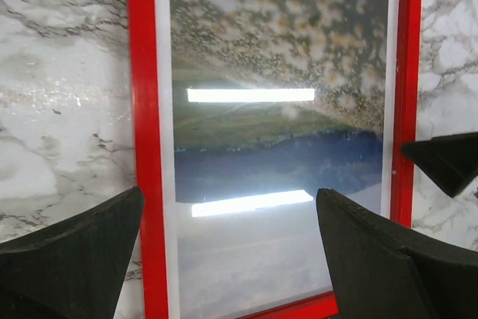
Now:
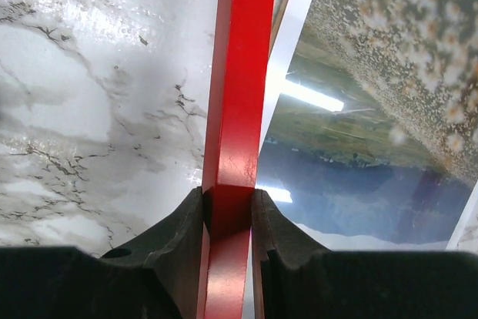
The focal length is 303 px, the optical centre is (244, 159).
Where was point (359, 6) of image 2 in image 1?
[211, 29]
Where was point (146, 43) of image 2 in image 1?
[59, 113]
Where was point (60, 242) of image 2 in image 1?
hidden
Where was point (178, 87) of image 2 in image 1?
[95, 135]
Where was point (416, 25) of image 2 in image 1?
[266, 26]
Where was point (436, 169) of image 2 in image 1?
[339, 127]
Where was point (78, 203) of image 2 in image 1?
hidden
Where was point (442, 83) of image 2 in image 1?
[312, 60]
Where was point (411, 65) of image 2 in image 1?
[276, 55]
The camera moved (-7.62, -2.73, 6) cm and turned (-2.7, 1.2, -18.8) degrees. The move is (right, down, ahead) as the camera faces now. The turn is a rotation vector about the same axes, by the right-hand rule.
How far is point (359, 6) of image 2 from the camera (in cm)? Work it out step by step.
Same point in image 1: (211, 29)
Lens distortion: small
Corrected for the turn = (211, 29) rotated by (2.7, -1.2, 18.8) degrees = (251, 7)
Parallax in x = 251 − 359 = -108 px
Pixels from centre = 251 − 244 = 7 px
Depth = (focal length × move right − pixels from centre × move ahead) / parallax = (303 × (-7.62) − 7 × 6) / (-108) = (-2308.86 − 42) / (-108) = -2350.86 / (-108) = 21.8 cm
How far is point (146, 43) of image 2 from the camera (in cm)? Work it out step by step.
Same point in image 1: (59, 113)
Lens distortion: small
Corrected for the turn = (59, 113) rotated by (2.7, -1.2, 18.8) degrees = (76, 38)
Parallax in x = 76 − 146 = -70 px
Pixels from centre = 76 − 244 = -168 px
Depth = (focal length × move right − pixels from centre × move ahead) / parallax = (303 × (-7.62) − (-168) × 6) / (-70) = (-2308.86 − (-1008)) / (-70) = -1300.86 / (-70) = 18.6 cm
